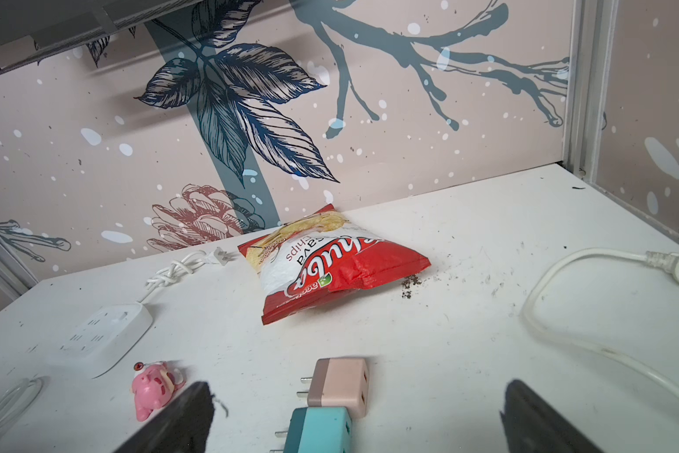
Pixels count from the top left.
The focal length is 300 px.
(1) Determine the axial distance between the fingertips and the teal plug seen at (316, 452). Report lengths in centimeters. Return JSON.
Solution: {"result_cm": 5.8}
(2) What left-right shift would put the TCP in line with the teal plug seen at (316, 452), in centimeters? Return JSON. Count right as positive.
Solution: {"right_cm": -2.7}
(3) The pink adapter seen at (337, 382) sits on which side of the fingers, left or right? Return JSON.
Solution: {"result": "left"}
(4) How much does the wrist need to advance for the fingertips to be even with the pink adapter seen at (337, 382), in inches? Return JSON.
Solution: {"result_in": 4.2}
